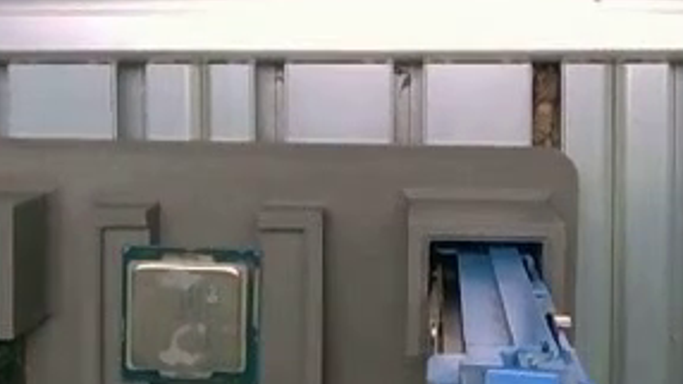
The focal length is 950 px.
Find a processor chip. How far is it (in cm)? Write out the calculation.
Position in the image: (187, 299)
Opposite edges: (187, 379), (191, 250)
Size in the image = √((191 - 187)² + (379 - 250)²) = 129 px
Actual size ≈ 3.5 cm
Depth = focal length × actual size / size in the image = 950 × 3.5 / 129 = 25.8 cm
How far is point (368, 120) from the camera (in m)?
0.272
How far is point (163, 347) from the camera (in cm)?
25.3
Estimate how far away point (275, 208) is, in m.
0.257
